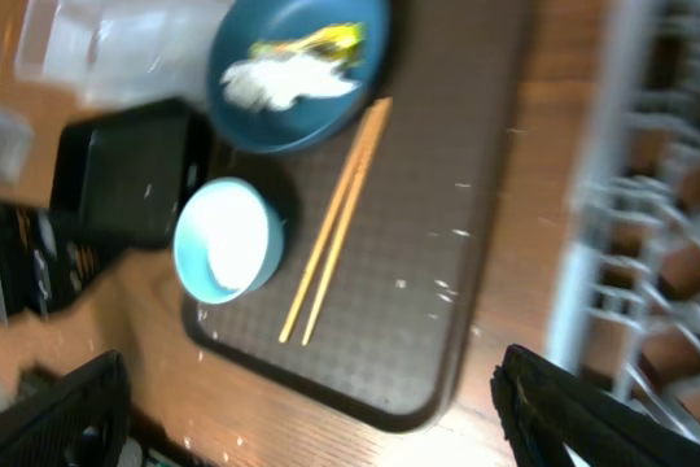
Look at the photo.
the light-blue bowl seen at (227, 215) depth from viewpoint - 0.45 m
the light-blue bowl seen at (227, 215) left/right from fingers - left by 0.09 m
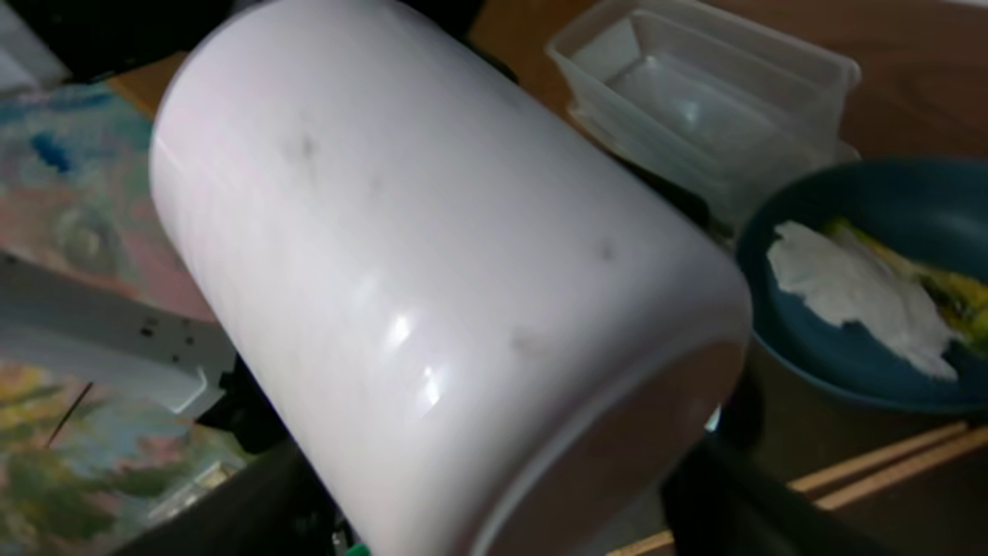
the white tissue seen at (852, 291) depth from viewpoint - 0.35 m
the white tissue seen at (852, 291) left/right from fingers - right by 0.25 m
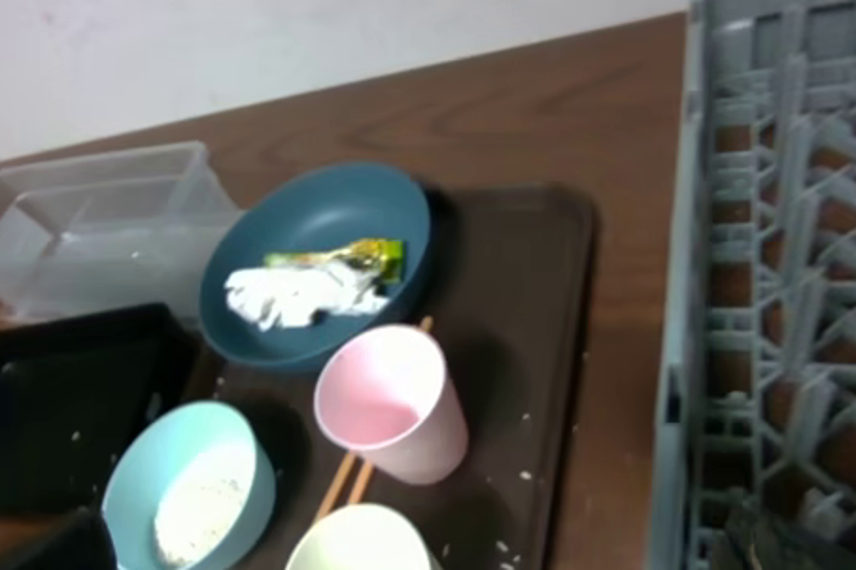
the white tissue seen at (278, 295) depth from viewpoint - 0.48 m
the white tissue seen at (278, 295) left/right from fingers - left by 0.10 m
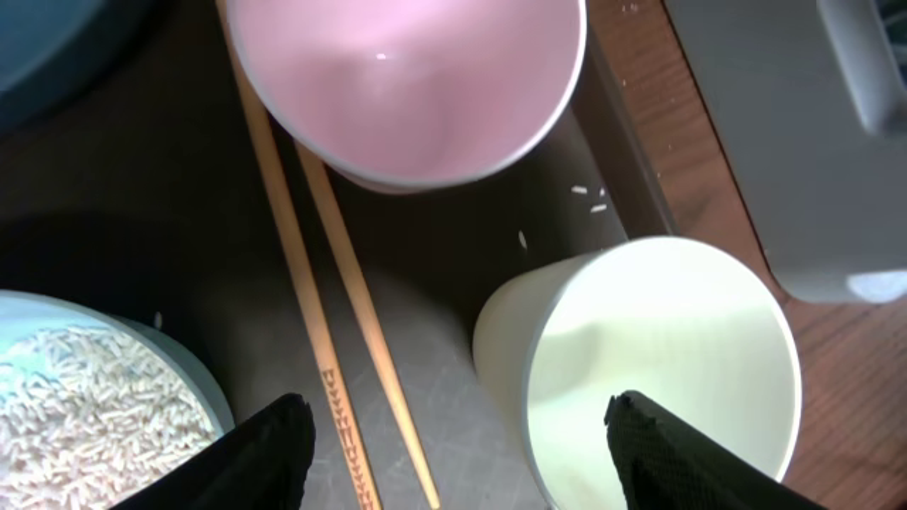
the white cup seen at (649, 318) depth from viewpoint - 0.15 m
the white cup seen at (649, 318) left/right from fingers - right by 0.06 m
